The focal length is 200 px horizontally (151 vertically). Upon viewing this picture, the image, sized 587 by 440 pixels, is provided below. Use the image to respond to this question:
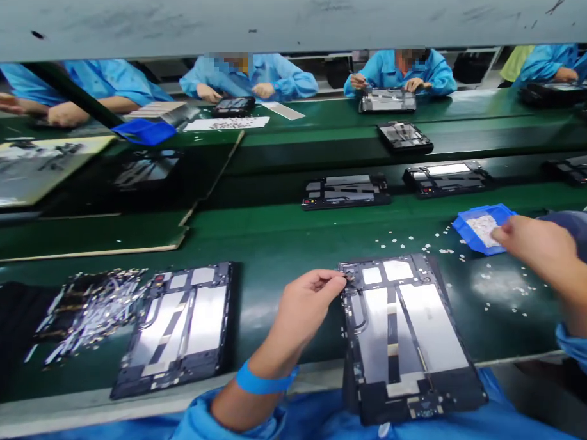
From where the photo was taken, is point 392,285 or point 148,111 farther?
point 148,111

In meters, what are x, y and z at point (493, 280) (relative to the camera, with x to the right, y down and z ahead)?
(0.407, 0.172, 0.313)

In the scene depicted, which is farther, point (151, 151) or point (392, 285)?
point (151, 151)

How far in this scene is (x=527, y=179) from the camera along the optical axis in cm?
42.1

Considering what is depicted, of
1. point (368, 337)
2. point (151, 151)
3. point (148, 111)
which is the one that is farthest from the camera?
point (148, 111)

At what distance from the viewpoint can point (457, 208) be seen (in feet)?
1.471

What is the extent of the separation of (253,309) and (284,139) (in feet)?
2.558

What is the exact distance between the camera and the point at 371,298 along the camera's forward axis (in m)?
0.292

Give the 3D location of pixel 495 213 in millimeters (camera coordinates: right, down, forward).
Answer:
(500, -25, 381)

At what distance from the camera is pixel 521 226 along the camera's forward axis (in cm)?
20.8

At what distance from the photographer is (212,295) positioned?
0.477 metres

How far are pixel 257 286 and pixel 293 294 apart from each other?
22.1 cm

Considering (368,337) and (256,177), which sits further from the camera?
(256,177)

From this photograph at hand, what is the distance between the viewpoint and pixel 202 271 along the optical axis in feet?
1.715

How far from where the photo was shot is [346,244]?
18.62 inches

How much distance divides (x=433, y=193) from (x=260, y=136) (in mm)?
745

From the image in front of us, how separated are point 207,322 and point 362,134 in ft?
2.943

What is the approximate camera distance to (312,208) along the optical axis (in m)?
0.575

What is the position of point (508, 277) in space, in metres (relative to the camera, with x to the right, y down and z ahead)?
(0.442, 0.164, 0.306)

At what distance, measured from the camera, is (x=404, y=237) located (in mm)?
437

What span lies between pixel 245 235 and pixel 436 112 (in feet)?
3.636

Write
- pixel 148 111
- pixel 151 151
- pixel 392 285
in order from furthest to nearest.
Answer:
1. pixel 148 111
2. pixel 151 151
3. pixel 392 285

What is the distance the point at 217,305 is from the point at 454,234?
1.789ft
